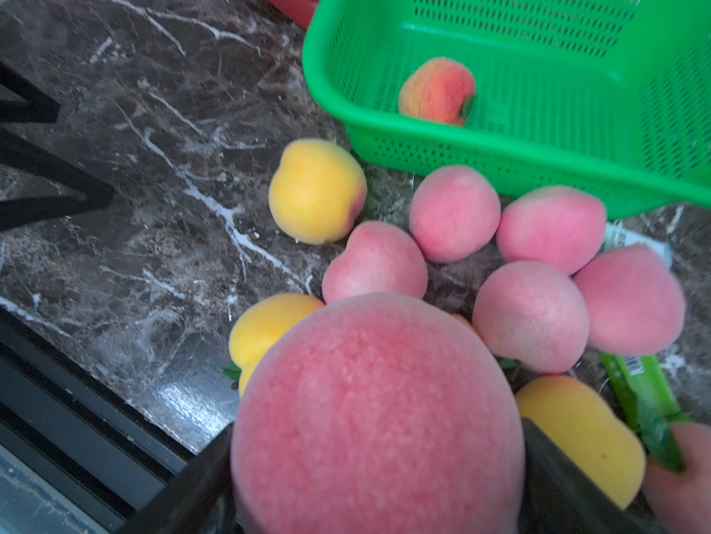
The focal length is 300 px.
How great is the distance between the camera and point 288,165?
0.24m

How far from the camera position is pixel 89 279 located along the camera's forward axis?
28.7 cm

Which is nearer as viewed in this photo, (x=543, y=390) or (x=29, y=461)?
(x=543, y=390)

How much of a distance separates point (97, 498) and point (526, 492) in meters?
0.30

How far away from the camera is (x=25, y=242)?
0.30 meters

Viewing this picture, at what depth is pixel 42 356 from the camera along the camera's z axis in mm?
268

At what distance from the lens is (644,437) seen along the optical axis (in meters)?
0.21

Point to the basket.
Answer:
(485,159)

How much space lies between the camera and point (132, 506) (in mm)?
234

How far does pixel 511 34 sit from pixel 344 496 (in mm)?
461

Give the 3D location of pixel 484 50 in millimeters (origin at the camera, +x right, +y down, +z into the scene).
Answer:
(161, -250, 356)

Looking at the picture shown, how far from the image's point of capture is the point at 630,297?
197mm

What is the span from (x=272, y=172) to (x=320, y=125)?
2.90 inches

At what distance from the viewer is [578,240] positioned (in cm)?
21.1

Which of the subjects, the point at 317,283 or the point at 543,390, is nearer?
the point at 543,390

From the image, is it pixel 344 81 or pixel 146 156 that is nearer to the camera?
pixel 344 81

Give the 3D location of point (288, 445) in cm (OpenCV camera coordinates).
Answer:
(-1.6, 4.0, 7.4)

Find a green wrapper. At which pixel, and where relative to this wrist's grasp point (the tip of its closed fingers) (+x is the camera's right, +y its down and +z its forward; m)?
[637,393], offset (0.222, 0.047, 0.131)

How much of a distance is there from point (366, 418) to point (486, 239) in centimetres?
20.8
